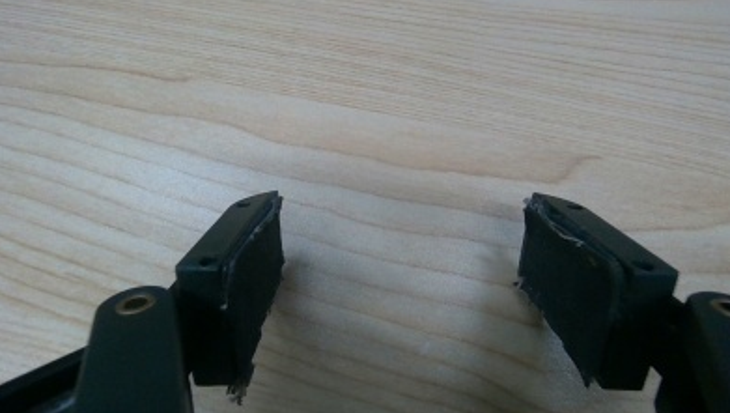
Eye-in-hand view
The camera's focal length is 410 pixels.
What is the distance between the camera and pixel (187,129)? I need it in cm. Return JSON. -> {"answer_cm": 13.0}
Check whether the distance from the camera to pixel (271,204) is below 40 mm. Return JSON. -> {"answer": false}
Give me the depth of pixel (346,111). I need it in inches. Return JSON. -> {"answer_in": 5.3}
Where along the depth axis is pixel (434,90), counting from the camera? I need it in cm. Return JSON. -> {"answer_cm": 14.0}
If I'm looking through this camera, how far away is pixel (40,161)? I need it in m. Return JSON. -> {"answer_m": 0.124}
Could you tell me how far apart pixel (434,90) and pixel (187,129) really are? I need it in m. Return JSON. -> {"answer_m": 0.083}
